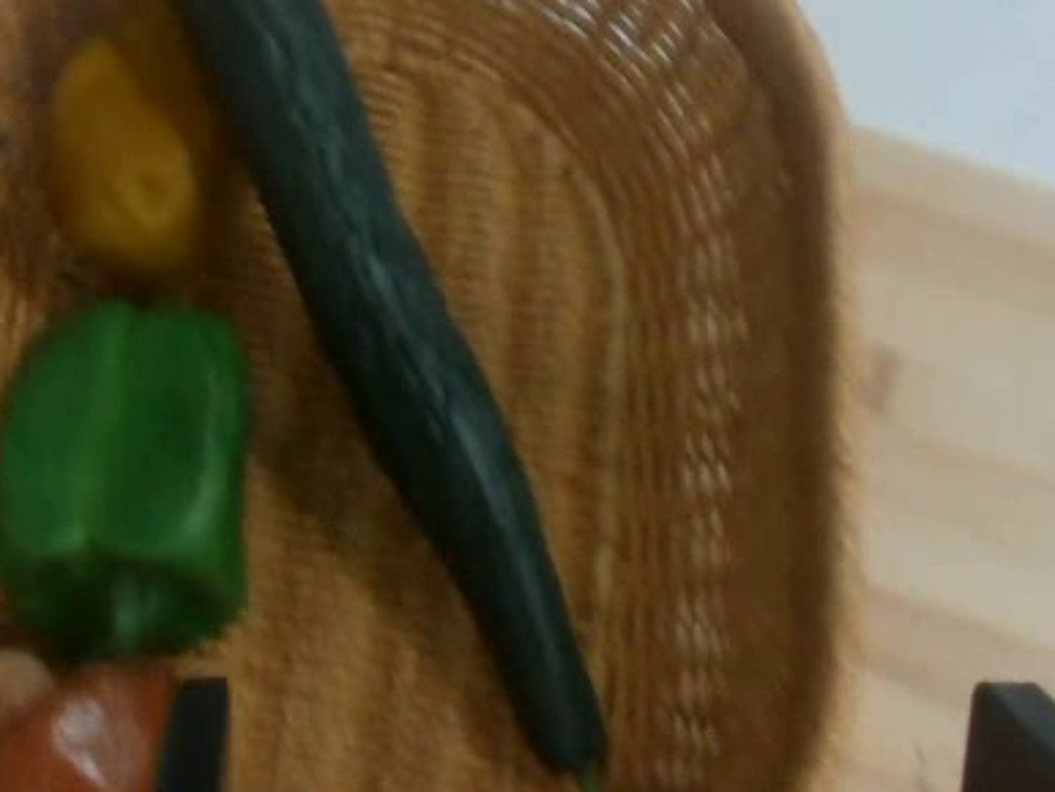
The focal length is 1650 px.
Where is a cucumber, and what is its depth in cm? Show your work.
Location: (370, 299)
Edge pixels: (304, 303), (423, 253)
Size in the image = sqrt((423 - 304)^2 + (303 - 253)^2) = 129 px
Actual size: about 3.3 cm
Distance from the camera = focal length * actual size / size in the image = 1650 * 3.3 / 129 = 42.2 cm
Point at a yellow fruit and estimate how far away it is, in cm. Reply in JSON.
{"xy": [127, 159], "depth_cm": 44.8}
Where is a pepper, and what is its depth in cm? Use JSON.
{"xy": [121, 482], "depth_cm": 39.4}
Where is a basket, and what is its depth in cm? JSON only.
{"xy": [796, 187], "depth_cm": 42.9}
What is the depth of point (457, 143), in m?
0.503
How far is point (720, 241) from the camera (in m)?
0.460
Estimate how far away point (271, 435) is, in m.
0.468
